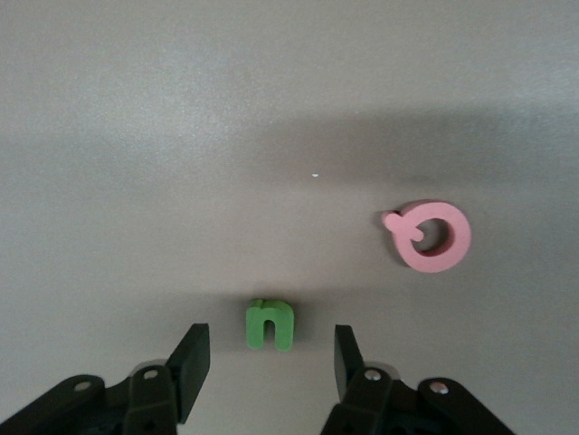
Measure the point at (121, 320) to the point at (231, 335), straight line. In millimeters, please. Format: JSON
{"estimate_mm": 60}

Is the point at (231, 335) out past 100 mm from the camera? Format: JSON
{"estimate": true}

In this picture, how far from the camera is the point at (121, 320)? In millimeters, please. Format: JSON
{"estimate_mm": 188}

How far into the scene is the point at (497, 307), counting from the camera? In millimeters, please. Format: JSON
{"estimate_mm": 168}

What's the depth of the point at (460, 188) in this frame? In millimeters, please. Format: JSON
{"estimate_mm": 156}

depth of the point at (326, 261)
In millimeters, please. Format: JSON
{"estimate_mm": 170}

